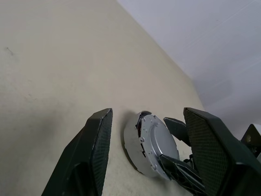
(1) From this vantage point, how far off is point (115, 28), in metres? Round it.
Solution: Close to 0.38 m.
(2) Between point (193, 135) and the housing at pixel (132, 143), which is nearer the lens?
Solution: Point (193, 135).
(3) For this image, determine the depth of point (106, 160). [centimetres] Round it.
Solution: 8 cm, roughly.
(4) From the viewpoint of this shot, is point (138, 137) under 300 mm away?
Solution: Yes
